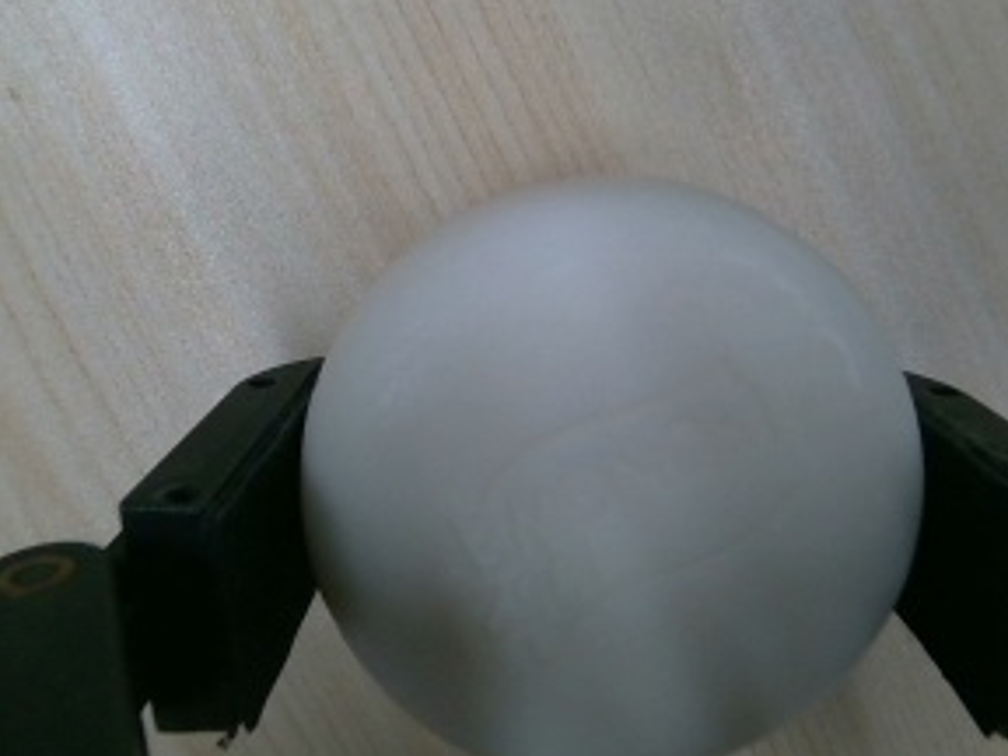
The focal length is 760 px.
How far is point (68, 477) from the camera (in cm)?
11.0
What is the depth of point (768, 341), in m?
0.067
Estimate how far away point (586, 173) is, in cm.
10.4
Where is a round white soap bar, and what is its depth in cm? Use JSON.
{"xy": [614, 446], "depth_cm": 6.5}
